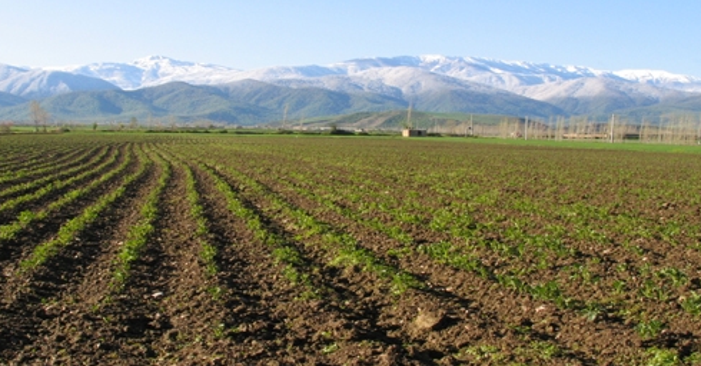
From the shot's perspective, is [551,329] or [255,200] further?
[255,200]

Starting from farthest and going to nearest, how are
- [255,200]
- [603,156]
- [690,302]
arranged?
1. [603,156]
2. [255,200]
3. [690,302]

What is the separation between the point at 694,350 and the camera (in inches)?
341

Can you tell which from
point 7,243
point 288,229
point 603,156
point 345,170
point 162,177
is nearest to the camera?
point 7,243

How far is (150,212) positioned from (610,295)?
552 inches

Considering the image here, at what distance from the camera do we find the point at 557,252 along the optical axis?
1456 centimetres

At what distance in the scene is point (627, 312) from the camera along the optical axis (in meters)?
10.4

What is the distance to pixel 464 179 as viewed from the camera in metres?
35.2

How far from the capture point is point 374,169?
42.4m

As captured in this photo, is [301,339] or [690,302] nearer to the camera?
[301,339]

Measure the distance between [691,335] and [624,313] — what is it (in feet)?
3.62

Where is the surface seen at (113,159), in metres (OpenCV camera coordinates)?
(-19.04, -1.89, 48.60)

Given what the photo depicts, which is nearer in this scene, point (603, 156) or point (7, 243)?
point (7, 243)

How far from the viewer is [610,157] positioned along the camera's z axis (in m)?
66.1

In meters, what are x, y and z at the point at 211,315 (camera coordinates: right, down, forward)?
(-2.21, 2.10, 9.71)

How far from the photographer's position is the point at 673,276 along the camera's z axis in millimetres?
12537

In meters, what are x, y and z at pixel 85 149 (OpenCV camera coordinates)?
(-28.07, -3.55, 63.67)

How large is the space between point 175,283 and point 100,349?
11.4 feet

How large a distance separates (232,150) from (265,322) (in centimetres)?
5744

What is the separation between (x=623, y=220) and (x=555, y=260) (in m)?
7.25

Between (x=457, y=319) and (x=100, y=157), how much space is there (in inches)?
1815

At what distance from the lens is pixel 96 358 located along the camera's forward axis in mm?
7787

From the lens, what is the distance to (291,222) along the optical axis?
18.9 m
